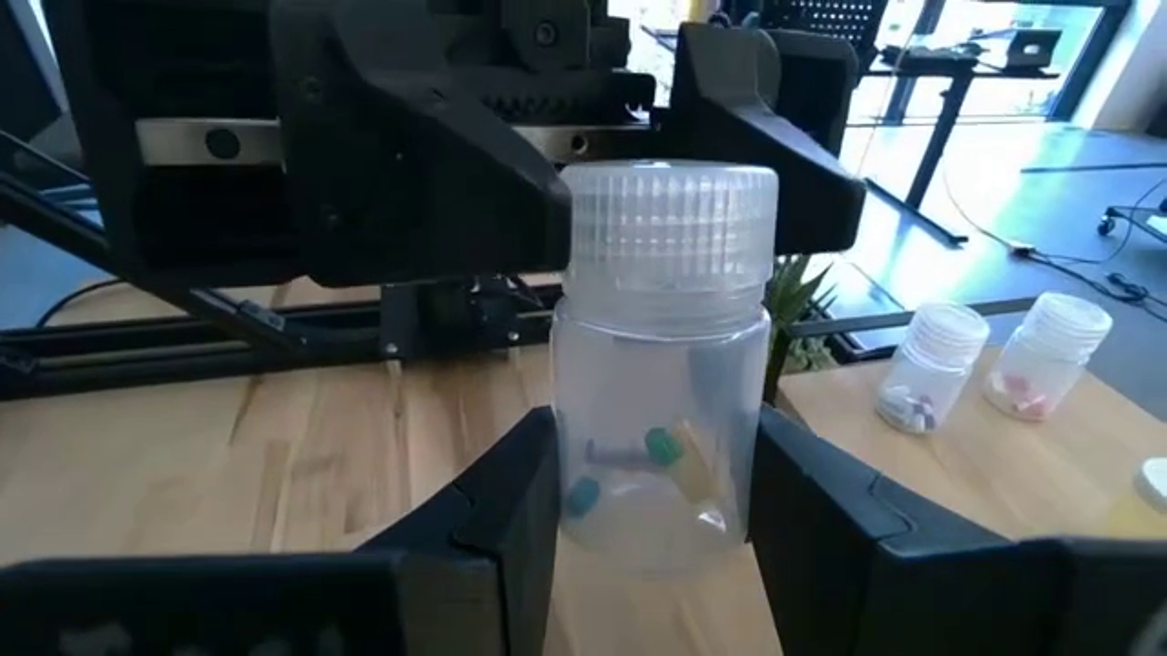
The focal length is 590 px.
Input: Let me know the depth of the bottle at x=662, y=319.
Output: I'd estimate 0.084 m.
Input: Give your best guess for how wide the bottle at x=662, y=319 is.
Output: I'd say 0.032 m.
